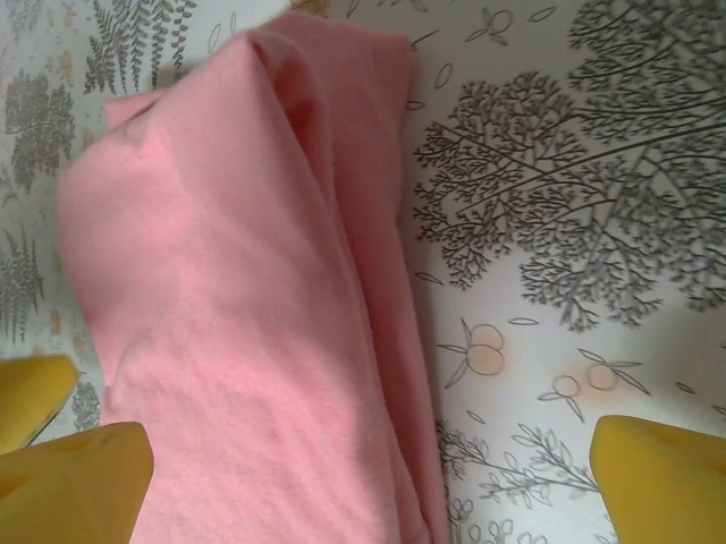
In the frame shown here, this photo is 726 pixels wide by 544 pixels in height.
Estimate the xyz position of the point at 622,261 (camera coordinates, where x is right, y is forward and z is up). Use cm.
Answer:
(6.1, 10.5, 0.3)

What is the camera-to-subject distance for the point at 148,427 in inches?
6.69

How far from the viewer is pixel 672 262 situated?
100 millimetres

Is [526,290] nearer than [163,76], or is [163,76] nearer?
[526,290]

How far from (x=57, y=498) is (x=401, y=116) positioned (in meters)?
0.123

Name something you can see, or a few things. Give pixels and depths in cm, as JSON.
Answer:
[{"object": "shirt", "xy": [238, 317], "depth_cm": 12.9}]

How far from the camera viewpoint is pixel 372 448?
112mm

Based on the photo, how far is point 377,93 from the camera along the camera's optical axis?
0.130 m

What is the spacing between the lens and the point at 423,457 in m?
0.133

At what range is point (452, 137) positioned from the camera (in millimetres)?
129

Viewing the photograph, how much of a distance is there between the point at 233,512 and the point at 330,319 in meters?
0.080

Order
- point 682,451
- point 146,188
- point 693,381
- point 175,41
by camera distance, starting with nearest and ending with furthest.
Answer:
point 682,451 → point 693,381 → point 146,188 → point 175,41

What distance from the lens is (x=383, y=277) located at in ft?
0.425

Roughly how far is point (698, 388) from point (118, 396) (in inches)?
7.87

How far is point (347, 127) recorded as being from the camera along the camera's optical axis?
0.126m

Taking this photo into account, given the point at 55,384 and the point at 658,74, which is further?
the point at 55,384

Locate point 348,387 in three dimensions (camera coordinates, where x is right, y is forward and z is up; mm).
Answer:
(-4, 112, -29)

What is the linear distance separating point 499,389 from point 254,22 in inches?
6.48
